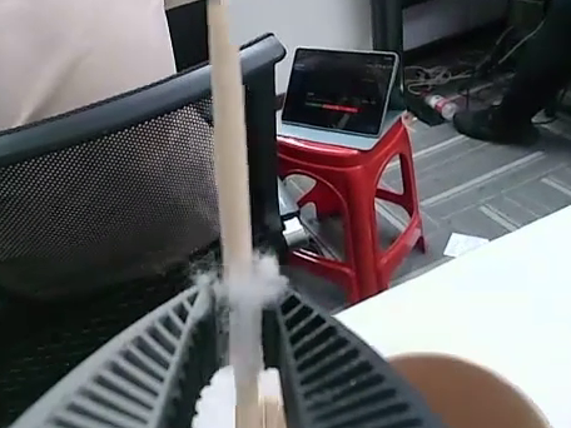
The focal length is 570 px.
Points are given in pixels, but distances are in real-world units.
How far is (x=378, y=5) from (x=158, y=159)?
5.542 ft

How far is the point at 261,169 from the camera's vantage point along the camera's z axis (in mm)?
614

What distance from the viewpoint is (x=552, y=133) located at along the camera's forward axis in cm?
174.7

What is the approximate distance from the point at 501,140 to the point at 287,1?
842 millimetres

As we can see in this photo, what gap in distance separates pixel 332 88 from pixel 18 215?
34.50 inches

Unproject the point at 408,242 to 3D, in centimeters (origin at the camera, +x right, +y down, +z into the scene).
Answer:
(27.9, 6.3, 133.5)

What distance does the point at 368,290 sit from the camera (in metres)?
1.250

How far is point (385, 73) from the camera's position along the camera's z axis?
1.235 metres

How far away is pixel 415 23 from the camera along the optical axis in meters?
2.129

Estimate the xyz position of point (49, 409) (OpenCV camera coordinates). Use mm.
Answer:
(-35, 29, 85)

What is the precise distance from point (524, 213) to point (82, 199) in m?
1.260

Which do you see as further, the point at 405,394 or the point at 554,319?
the point at 554,319

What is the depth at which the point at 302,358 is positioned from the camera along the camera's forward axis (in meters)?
0.100

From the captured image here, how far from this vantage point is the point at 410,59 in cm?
219.3

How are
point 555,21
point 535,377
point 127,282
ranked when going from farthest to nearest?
point 555,21 > point 127,282 > point 535,377

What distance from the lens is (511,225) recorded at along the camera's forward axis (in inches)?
58.51

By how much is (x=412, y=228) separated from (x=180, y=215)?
83.7cm

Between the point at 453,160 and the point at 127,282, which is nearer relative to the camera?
the point at 127,282

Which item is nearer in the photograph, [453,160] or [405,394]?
[405,394]

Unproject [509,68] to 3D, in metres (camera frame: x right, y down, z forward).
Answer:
(0.788, -0.518, 2.072)

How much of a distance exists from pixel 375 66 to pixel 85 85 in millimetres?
802

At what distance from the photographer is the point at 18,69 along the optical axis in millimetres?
539

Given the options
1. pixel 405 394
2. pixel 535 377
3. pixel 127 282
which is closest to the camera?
pixel 405 394
